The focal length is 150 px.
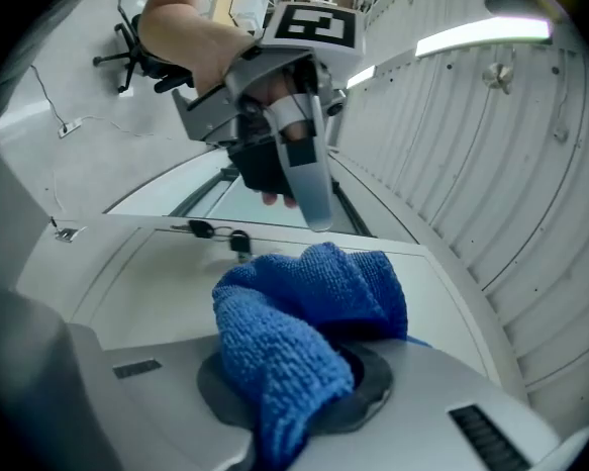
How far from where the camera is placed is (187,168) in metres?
1.970

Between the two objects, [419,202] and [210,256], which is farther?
[419,202]

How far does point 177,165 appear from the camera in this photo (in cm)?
183.2

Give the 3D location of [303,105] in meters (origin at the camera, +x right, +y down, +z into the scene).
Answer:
(0.005, -0.087, 0.085)

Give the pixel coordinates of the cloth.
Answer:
(299,328)

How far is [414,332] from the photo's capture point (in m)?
0.111

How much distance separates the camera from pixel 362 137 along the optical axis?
2.540 meters

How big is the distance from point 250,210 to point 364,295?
1.875 meters

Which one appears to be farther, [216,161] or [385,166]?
[216,161]

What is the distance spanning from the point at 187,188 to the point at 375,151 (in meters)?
2.832

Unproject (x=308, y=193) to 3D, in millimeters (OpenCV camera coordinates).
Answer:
(10, -31, 111)

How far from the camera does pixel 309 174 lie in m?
0.103

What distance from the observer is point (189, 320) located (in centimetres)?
9.8

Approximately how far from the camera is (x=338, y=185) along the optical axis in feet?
9.523

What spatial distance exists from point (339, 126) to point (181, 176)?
3.960 meters

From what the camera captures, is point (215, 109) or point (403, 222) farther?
point (403, 222)

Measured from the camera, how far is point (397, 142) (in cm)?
161.7

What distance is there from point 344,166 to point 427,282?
3134 millimetres
